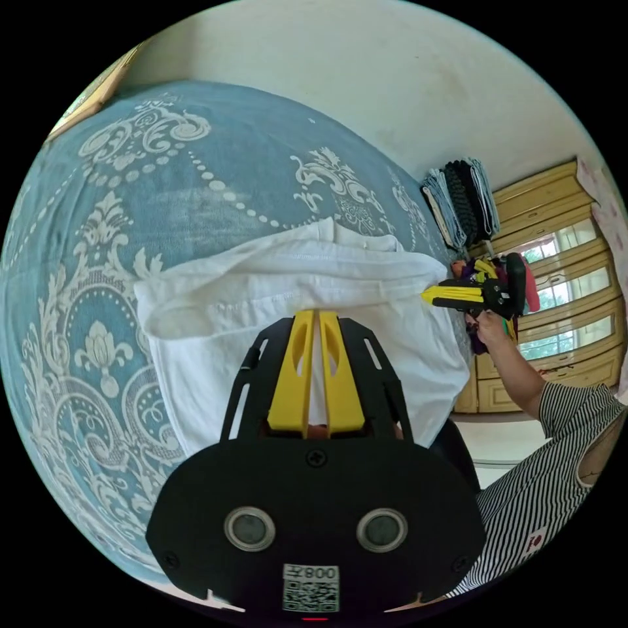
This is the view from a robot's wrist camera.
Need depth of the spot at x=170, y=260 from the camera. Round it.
The spot at x=170, y=260 sits about 5 in away.
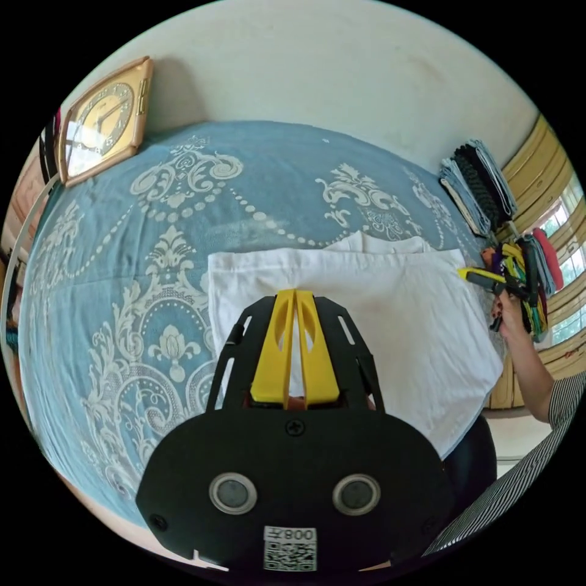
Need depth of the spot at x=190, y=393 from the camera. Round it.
The spot at x=190, y=393 sits about 6 in away.
